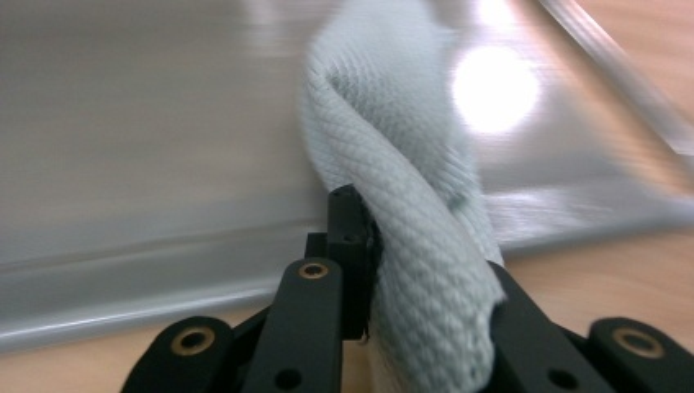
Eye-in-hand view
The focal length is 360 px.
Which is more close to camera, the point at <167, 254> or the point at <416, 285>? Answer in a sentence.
That would be the point at <416, 285>.

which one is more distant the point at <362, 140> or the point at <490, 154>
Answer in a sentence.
I think the point at <490, 154>.

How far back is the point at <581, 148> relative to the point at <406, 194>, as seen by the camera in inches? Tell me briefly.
Around 3.1 inches deeper.

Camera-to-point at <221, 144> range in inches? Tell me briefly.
Roughly 5.9 inches.

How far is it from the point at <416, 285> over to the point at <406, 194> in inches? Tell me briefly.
About 0.8 inches.

